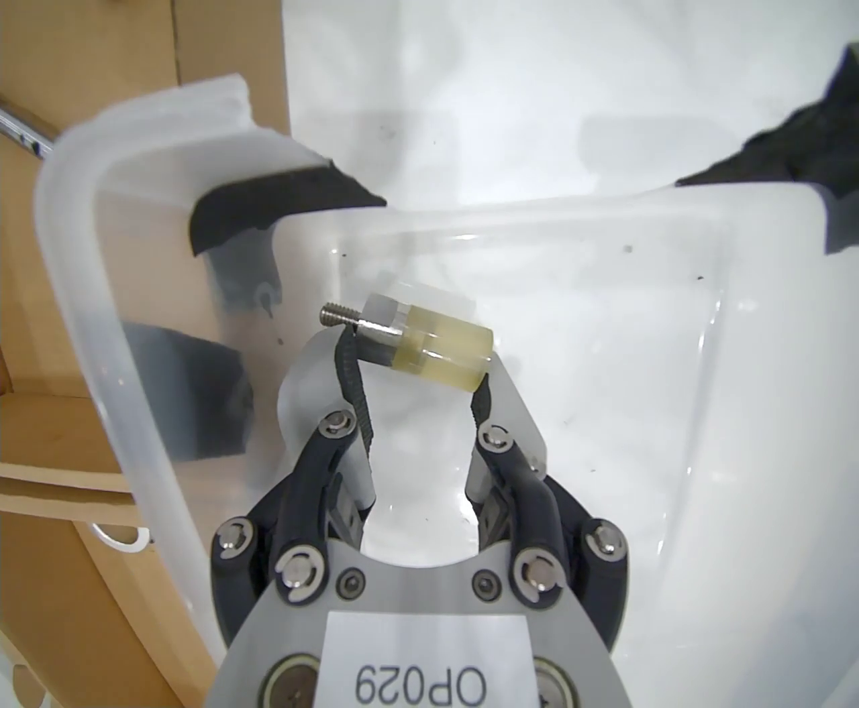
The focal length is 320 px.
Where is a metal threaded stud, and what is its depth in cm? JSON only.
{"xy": [332, 313], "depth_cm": 12.1}
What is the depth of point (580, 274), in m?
0.135
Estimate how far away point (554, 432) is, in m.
0.157
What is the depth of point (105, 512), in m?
0.107
